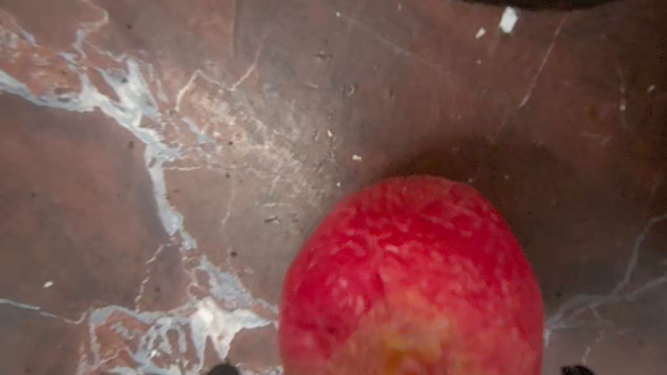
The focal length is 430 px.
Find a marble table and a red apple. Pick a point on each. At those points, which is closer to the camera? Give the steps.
Marble table: at (61, 150), depth ≈ 12.1 cm
Red apple: at (410, 329), depth ≈ 6.9 cm
Comparison: 6.9 < 12.1
Closer to the camera: red apple
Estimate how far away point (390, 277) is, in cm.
7.0
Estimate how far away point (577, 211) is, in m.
0.11
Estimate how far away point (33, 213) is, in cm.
12.6
